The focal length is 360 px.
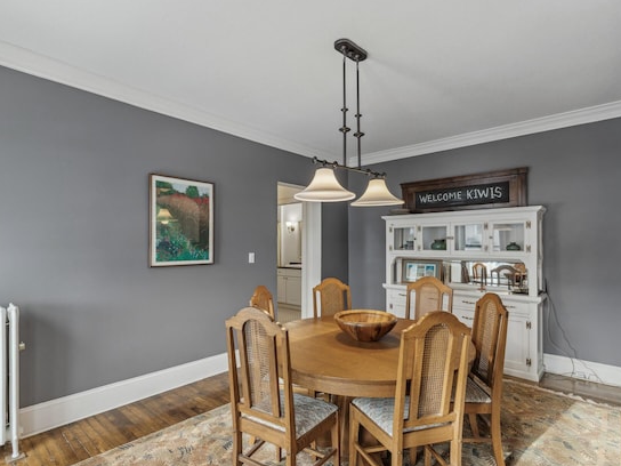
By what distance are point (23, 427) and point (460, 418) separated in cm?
276

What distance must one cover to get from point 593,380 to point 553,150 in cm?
226

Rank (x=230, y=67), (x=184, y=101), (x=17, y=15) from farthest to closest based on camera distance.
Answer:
(x=184, y=101) > (x=230, y=67) > (x=17, y=15)

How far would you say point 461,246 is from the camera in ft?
13.2

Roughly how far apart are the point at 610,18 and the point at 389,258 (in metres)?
2.96

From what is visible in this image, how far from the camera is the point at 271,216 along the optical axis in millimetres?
4196

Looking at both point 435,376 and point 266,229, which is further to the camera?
point 266,229

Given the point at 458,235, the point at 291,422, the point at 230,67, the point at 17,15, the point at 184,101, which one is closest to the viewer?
the point at 291,422

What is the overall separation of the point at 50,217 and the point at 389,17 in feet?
8.51

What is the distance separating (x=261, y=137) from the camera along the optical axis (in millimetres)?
4066

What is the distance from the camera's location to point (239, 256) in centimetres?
385

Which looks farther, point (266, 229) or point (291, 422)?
point (266, 229)

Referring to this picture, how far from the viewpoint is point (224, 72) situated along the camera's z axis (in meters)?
2.71

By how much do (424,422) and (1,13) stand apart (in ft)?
10.2

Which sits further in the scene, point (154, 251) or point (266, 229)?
point (266, 229)

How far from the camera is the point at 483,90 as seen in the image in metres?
3.04

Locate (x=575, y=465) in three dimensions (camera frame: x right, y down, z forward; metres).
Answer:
(1.55, 1.36, 2.12)

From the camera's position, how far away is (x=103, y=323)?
9.28 ft

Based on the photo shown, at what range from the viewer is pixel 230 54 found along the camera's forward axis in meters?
2.46

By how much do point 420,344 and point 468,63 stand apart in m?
2.07

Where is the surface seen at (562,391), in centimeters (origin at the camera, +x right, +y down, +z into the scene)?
(221, 139, 320)

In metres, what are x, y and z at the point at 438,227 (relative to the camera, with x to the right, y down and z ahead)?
(1.49, -0.06, 4.22)

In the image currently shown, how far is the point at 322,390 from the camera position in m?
1.69
